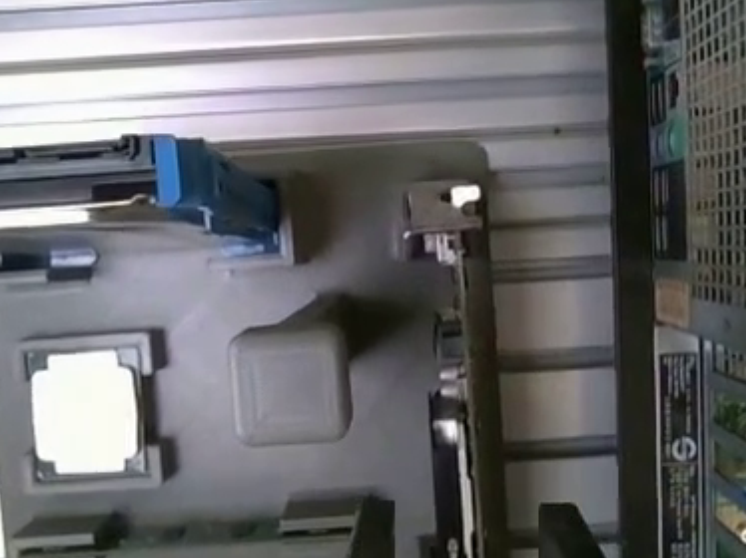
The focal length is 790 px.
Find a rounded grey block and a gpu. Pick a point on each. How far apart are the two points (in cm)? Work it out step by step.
Rounded grey block: at (294, 383), depth ~ 19.4 cm
Gpu: at (459, 455), depth ~ 26.2 cm
Offset in the image plane ~ 5.6 cm
Depth offset = 26.2 - 19.4 = 6.8 cm
Distance = sqrt(offset in the image plane**2 + depth offset**2) = sqrt(5.6**2 + 6.8**2) = 8.8 cm
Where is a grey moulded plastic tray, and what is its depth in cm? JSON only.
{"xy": [202, 475], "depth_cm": 33.3}
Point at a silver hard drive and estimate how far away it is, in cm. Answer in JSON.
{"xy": [32, 186], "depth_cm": 18.0}
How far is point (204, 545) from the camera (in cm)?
31.9
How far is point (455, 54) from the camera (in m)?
0.336
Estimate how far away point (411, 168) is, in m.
0.334
